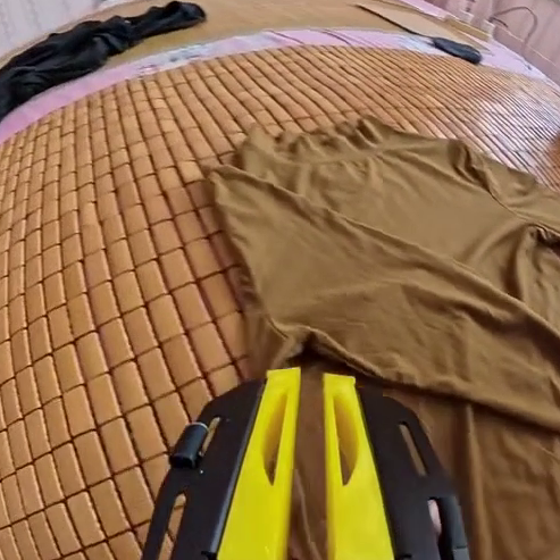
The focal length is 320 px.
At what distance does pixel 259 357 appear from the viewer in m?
0.293

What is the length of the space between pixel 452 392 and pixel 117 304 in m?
0.361

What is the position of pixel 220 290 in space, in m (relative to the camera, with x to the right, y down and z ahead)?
(-0.061, 0.009, 0.332)

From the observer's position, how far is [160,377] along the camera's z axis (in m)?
0.282

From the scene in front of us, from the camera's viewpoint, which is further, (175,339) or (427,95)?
(427,95)

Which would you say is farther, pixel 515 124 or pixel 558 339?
pixel 515 124

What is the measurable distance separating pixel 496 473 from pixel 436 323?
0.578ft

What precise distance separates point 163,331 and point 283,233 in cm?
17.0

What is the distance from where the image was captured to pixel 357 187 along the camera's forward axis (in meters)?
0.427

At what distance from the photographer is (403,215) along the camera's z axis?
1.342 ft

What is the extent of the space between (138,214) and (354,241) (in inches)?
10.47

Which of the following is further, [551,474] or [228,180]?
[228,180]

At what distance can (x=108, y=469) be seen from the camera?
9.20 inches

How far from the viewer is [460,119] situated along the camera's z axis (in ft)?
1.951

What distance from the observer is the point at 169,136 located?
1.575ft

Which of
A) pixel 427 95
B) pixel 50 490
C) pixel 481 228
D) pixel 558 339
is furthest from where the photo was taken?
pixel 427 95

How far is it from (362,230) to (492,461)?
11.88 inches

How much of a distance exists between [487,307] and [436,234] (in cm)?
11.6

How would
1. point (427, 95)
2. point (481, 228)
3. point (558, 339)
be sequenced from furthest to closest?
point (427, 95) → point (481, 228) → point (558, 339)

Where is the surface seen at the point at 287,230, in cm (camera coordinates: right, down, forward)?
(0.9, -5.8, 37.9)

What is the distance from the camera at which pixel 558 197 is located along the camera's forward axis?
506 mm

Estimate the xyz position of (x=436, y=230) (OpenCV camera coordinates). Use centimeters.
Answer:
(20.4, -7.6, 40.2)

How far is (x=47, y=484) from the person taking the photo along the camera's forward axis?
0.222 meters
